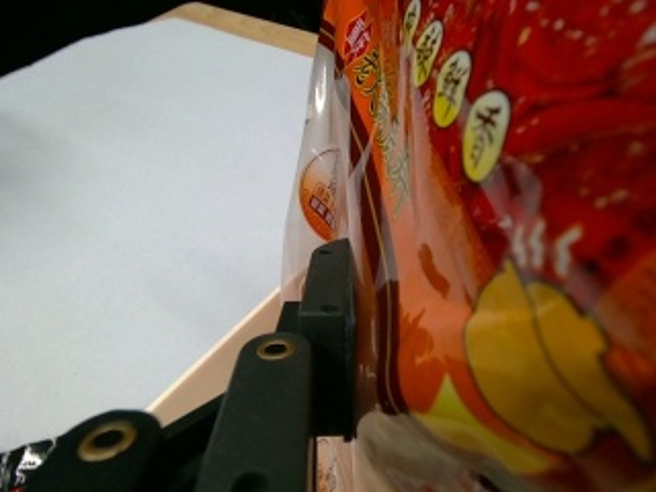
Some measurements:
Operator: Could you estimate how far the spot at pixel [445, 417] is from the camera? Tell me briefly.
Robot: It's about 2.5 inches away.
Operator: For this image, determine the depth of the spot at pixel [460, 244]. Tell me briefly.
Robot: 2.6 inches, roughly.
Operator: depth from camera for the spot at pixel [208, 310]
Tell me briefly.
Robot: Close to 11.4 inches.
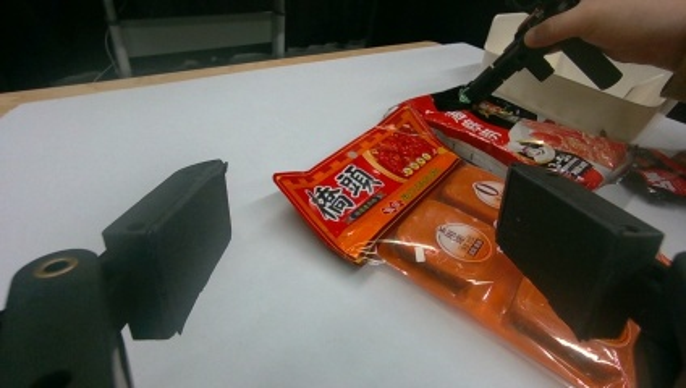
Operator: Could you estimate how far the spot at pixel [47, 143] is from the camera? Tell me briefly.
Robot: It's about 11.2 inches away.
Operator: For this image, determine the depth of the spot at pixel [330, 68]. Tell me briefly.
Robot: 19.8 inches, roughly.
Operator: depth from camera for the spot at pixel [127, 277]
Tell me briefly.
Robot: Close to 2.6 inches.
